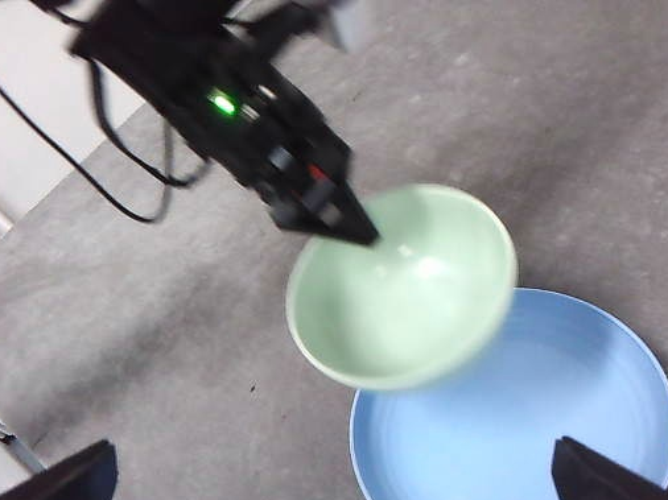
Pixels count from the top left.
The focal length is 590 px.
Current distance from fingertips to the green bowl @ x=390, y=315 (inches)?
10.9 in.

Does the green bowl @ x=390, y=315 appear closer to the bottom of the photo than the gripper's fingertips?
No.

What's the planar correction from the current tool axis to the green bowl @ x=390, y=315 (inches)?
1.5 in to the right, 2.8 in down.

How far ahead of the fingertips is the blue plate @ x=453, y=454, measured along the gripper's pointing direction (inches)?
9.0 in.

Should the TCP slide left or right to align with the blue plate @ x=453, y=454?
Right.

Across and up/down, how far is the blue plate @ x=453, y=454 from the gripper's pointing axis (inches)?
3.1 in to the right, 6.2 in down.

